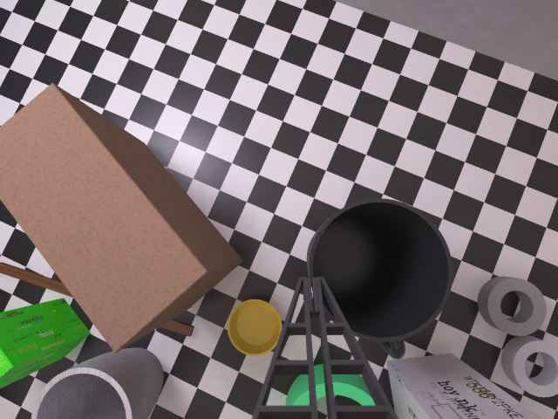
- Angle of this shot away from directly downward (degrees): 7°
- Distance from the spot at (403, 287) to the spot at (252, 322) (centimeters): 16.3 cm
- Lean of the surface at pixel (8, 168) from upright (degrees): 90°
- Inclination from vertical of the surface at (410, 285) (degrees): 1°
